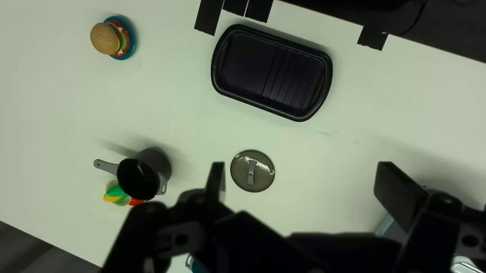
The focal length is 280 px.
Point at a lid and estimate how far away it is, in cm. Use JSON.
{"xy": [252, 169], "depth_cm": 68.9}
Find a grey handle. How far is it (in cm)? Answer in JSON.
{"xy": [105, 166], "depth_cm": 70.8}
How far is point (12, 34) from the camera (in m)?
0.730
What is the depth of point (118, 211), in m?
0.829
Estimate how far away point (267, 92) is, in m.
0.610
